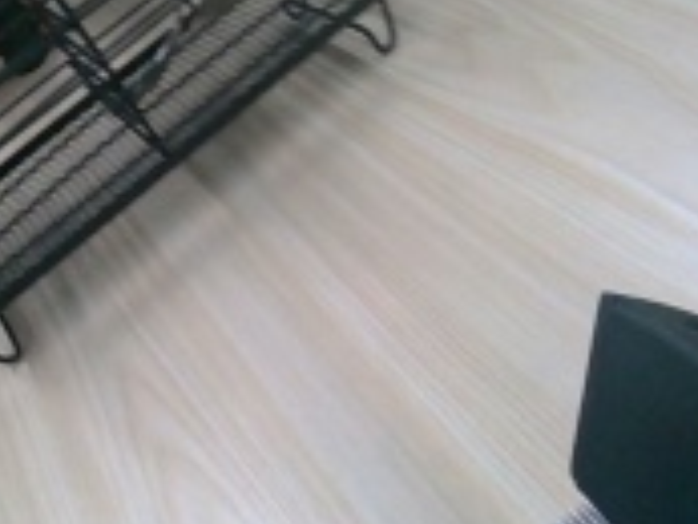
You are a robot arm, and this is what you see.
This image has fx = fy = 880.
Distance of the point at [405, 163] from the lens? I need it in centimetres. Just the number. 31
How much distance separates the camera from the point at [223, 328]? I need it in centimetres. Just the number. 30
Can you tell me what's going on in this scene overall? Part of a black wire and mesh rack stands at the upper left, with some dark and pale items in it that are hard to make out. Most of the view is an empty, light wood-grain surface. A dark, block-shaped part, probably the gripper's own, pokes in at the lower right.
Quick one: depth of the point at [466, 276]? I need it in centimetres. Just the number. 27
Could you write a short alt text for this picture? A blurry view of a black wire mesh rack on a pale wood-grain surface, with a dark gripper part at the lower right.
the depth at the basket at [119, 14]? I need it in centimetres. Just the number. 48
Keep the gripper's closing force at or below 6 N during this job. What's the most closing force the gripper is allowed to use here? The gripper may use at most 6 N of closing force.
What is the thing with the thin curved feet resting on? It is standing on a light surface with a wood-grain pattern.
